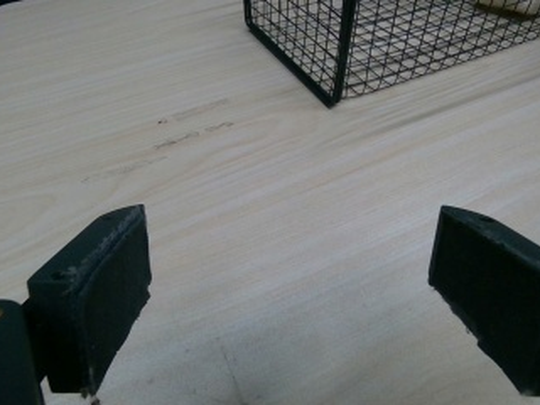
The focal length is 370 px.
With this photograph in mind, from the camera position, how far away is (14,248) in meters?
0.188

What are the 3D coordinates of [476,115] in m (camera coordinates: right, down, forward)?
(0.133, -0.056, 0.238)

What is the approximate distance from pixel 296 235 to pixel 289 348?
0.056 metres

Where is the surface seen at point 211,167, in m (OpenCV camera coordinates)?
(-0.035, -0.021, 0.220)

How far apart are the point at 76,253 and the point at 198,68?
0.829ft

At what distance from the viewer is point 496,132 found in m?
0.227

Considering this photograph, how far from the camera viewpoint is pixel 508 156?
0.214m

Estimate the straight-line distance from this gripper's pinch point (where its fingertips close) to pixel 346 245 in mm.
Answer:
75

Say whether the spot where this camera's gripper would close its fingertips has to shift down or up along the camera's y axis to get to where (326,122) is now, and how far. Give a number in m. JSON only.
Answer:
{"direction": "up", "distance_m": 0.060}

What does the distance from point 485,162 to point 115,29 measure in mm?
337

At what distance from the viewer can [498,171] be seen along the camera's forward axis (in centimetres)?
20.7

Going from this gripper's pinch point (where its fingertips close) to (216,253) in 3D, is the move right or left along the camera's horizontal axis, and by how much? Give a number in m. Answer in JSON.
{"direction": "left", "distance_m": 0.032}

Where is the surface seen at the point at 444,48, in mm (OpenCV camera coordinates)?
(138, -123, 293)

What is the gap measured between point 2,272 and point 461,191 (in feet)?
0.793

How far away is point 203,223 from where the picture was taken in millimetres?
193

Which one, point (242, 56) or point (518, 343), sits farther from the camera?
point (242, 56)

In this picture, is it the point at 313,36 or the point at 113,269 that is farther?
the point at 313,36

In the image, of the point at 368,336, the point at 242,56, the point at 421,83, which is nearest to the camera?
the point at 368,336

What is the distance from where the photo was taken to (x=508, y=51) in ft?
0.938

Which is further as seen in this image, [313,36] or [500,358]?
[313,36]

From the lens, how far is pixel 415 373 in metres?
0.142

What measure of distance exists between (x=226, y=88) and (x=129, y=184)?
10.8 cm

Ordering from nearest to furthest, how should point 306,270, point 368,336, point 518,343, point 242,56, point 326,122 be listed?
point 518,343, point 368,336, point 306,270, point 326,122, point 242,56

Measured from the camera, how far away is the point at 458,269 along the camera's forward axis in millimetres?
92

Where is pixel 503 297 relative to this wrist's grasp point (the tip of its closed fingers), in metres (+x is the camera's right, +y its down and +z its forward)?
(0.043, 0.013, -0.036)

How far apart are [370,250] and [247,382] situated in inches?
3.24

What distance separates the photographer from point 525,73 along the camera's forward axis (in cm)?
26.5
